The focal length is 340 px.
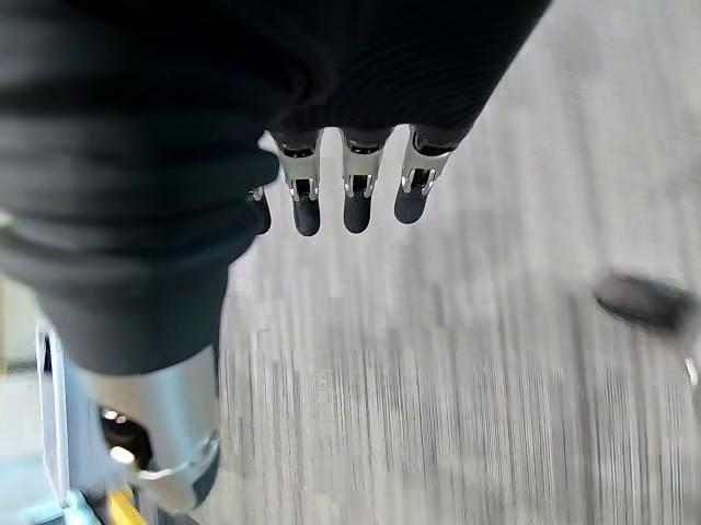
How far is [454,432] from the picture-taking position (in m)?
0.605

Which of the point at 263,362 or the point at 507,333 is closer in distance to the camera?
the point at 507,333

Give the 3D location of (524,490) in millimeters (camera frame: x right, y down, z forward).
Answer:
(297, 331, 542)

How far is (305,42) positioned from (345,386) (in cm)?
75.4

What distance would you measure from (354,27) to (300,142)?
0.058 m

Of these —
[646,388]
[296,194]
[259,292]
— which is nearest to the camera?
[296,194]

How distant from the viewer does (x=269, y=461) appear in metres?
0.974

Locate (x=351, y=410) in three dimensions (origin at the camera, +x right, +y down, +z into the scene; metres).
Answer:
(0.037, 0.288, 0.756)

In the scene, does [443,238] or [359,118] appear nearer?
[359,118]

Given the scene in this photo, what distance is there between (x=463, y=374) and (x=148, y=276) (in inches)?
23.68

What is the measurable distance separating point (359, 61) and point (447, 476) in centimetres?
71.5

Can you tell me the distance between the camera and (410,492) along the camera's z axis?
681 millimetres

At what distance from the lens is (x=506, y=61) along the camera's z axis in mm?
70

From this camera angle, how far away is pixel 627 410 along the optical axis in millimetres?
447

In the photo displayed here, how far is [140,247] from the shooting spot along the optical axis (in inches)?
2.13

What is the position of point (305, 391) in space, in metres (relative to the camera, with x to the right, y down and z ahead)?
(-0.070, 0.272, 0.840)

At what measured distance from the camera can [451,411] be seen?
23.76 inches

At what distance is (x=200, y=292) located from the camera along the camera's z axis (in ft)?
0.205

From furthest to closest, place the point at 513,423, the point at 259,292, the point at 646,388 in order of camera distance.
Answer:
the point at 259,292 > the point at 513,423 > the point at 646,388

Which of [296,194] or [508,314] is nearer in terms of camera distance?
[296,194]

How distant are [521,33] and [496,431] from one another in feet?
2.023

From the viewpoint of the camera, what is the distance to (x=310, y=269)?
0.769 metres

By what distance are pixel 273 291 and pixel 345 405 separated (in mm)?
320
